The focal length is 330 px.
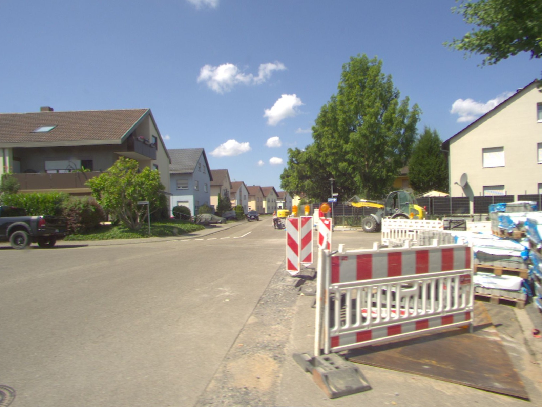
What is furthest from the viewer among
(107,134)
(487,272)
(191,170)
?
(191,170)

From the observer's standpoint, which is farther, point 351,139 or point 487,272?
point 351,139

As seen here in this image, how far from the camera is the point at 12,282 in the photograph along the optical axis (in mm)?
7143

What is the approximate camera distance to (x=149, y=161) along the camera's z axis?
31.5m

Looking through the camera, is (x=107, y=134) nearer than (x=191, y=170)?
Yes

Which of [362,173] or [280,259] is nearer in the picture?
[280,259]

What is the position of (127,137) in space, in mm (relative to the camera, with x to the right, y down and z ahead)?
(-11252, -4992, 26515)

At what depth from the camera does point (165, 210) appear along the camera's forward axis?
3023 centimetres

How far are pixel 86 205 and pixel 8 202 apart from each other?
421 centimetres

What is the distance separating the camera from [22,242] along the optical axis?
16.0m

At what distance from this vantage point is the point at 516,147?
78.0 feet

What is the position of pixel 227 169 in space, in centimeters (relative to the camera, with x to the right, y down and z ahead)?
(-922, -705, 7146)

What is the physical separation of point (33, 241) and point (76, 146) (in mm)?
12776

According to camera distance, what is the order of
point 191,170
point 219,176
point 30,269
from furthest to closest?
1. point 219,176
2. point 191,170
3. point 30,269

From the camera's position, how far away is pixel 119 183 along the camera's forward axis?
2047 cm

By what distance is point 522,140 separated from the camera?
77.4 feet

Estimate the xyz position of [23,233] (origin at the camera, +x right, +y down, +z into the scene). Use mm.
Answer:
(-11609, 1359, 15829)

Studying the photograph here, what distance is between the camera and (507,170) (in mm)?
24022

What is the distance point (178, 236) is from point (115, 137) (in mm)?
9994

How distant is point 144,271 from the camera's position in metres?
7.78

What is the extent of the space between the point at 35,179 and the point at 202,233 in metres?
13.1

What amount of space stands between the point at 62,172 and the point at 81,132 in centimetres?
379

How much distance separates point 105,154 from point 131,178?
317 inches
